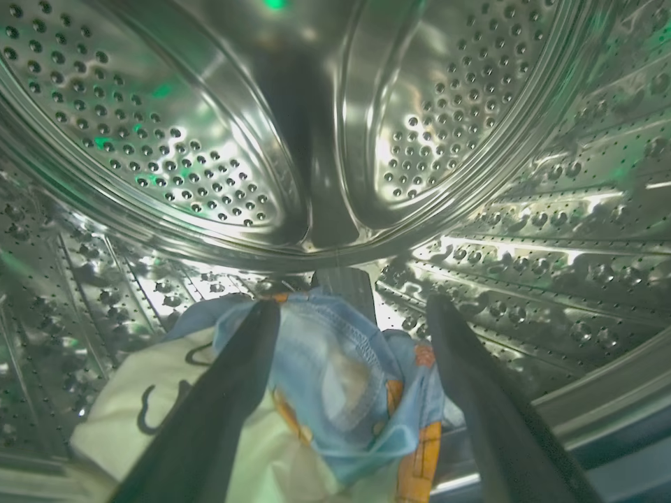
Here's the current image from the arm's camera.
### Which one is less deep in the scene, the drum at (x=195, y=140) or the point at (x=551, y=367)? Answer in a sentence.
The drum at (x=195, y=140) and the point at (x=551, y=367) differ in depth, and the closer of them is the point at (x=551, y=367).

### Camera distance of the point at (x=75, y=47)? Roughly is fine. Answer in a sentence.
The point at (x=75, y=47) is at a depth of 279 mm.

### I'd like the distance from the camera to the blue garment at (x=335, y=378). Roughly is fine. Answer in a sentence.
The blue garment at (x=335, y=378) appears at a camera distance of 144 mm.

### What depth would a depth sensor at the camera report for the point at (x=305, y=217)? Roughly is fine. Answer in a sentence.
The range from the camera to the point at (x=305, y=217) is 376 mm.

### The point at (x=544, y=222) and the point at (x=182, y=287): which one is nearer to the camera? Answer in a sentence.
Weighing the point at (x=544, y=222) against the point at (x=182, y=287) for camera distance, the nearer is the point at (x=544, y=222).

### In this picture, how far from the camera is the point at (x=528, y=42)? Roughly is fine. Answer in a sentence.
The distance from the camera to the point at (x=528, y=42) is 295 mm.

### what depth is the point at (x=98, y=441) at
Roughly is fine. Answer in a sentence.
Judging by eye, the point at (x=98, y=441) is 141 mm from the camera.

